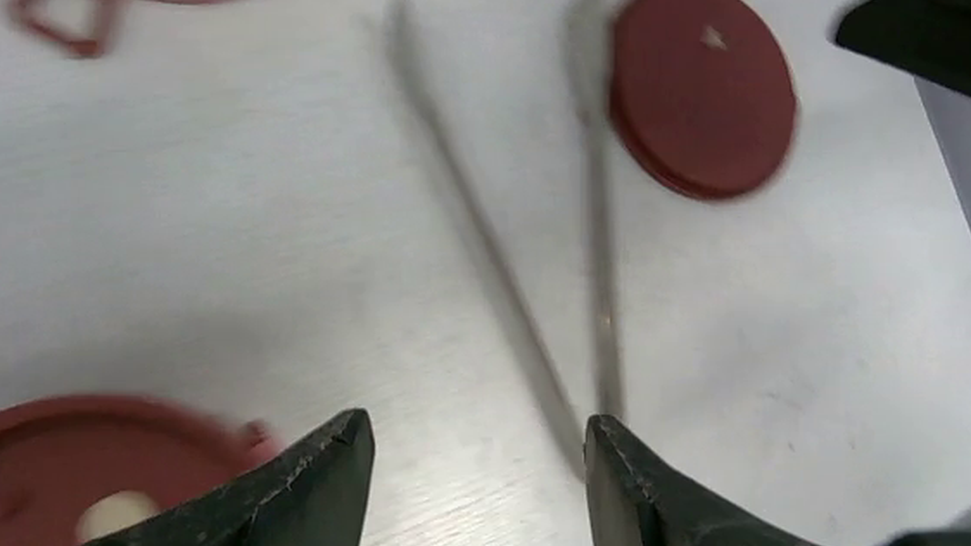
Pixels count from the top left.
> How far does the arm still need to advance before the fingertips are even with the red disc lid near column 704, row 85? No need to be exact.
30cm
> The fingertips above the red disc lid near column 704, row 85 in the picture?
no
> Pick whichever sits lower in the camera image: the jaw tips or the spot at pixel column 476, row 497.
the spot at pixel column 476, row 497
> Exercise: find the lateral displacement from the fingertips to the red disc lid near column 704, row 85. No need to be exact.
13cm right
